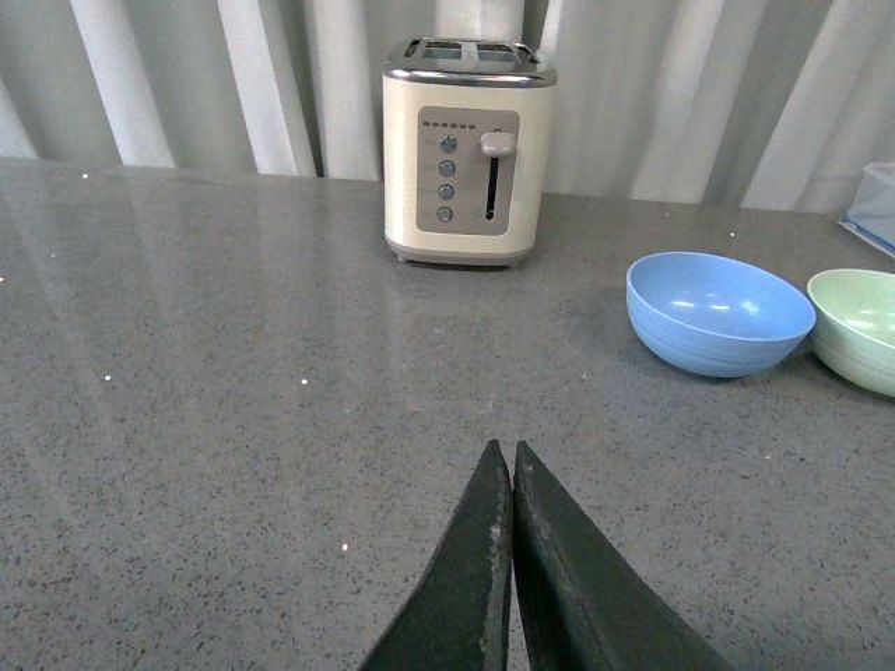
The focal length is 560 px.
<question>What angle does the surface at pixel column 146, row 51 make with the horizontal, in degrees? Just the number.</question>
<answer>88</answer>
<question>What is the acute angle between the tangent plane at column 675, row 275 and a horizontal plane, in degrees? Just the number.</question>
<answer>66</answer>
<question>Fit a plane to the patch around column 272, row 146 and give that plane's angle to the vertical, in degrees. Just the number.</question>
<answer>7</answer>
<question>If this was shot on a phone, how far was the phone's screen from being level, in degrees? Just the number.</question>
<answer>57</answer>
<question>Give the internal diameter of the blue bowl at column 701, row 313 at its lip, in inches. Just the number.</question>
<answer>5</answer>
